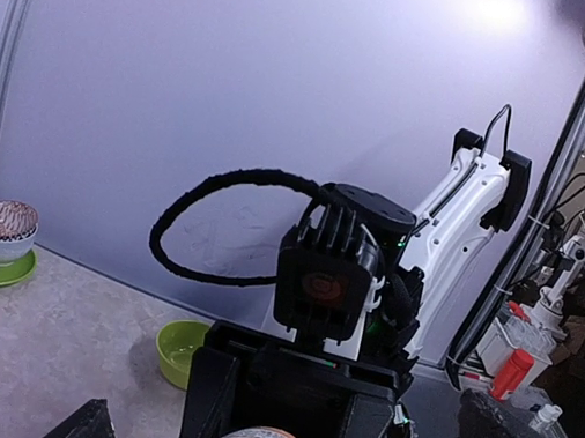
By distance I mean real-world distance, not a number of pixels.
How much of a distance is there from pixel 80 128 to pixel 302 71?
0.401m

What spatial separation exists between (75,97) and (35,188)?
0.202 meters

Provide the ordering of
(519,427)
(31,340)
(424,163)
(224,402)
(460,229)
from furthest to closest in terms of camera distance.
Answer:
(424,163), (31,340), (460,229), (224,402), (519,427)

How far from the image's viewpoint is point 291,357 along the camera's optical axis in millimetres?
186

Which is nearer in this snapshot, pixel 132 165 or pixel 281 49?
pixel 281 49

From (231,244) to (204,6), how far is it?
0.406 metres

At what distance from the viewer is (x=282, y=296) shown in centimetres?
15.8

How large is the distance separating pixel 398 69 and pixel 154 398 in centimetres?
59.4

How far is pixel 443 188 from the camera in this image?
390mm

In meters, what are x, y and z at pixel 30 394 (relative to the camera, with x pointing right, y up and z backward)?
(-0.297, -0.200, -0.369)

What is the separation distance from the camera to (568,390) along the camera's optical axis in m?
2.269

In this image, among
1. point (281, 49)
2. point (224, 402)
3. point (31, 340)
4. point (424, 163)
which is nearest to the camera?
point (224, 402)

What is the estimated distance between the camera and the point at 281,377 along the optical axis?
0.579 ft

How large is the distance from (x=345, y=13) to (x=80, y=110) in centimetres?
47.9

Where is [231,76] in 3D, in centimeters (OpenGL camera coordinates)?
(-9.6, 22.6, -62.0)

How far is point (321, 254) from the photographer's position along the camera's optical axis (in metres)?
0.138

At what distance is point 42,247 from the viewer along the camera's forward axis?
629 mm

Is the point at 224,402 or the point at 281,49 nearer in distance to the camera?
the point at 224,402

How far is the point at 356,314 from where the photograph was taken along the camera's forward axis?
154 mm

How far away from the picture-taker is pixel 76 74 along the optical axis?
2.033 feet

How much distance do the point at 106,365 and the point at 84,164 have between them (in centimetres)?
37.6

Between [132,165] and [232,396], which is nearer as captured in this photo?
[232,396]

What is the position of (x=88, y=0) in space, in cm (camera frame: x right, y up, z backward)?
(-35.2, 38.1, -57.9)
